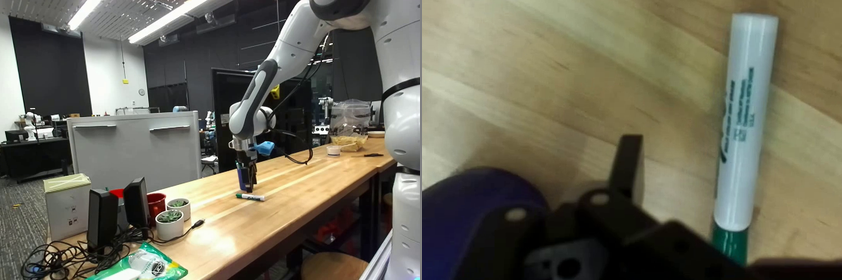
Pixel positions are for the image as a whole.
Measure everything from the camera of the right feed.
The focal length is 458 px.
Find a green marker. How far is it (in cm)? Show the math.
Position in the image: (744, 122)
Endpoints: (720, 135), (761, 141)
Apparent size = sqrt((761 - 720)^2 + (141 - 135)^2) = 41 px
Actual size: about 1.7 cm
Depth = focal length * actual size / apparent size = 458 * 1.7 / 41 = 19.0 cm
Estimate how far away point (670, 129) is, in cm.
20.8
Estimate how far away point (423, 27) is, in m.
0.201
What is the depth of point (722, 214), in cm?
20.1
